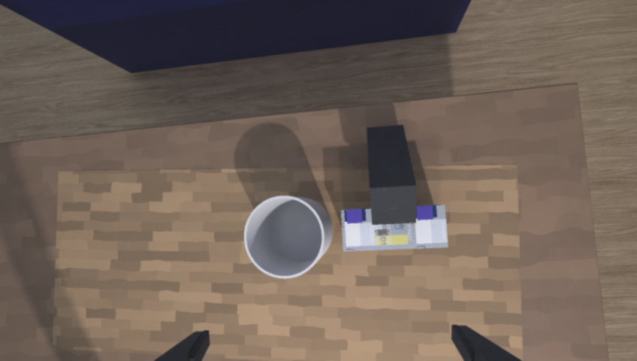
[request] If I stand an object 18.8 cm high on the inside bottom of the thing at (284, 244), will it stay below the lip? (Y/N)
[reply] N
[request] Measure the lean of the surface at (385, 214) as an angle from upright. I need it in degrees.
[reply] 52
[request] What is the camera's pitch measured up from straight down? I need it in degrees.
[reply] 9
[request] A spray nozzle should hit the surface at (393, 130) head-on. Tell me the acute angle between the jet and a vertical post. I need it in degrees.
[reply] 52
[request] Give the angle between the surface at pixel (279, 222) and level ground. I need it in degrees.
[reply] 0
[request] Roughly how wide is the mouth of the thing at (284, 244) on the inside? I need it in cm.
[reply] 8.6
